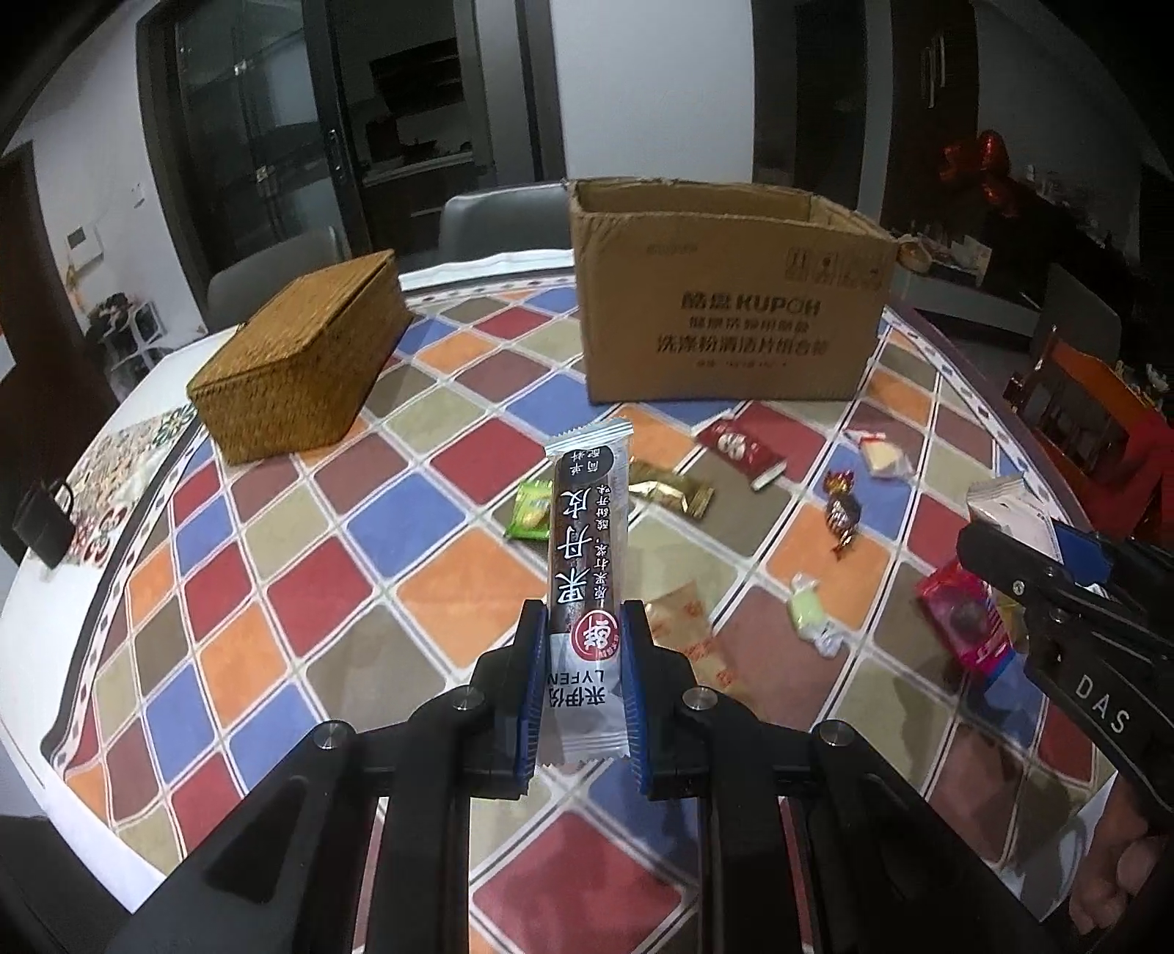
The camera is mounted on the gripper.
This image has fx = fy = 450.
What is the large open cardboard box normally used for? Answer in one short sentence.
It is normally used for packing, shipping or storing goods.
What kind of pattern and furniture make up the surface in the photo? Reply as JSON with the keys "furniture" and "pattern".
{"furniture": "table", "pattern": "multicoloured diamond checks"}
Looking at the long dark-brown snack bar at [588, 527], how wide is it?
2.0 centimeters
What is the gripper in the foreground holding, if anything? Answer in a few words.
A long wrapped snack bar
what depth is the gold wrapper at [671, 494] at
26.9 centimeters
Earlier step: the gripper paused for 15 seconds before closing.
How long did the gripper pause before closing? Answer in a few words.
15 seconds
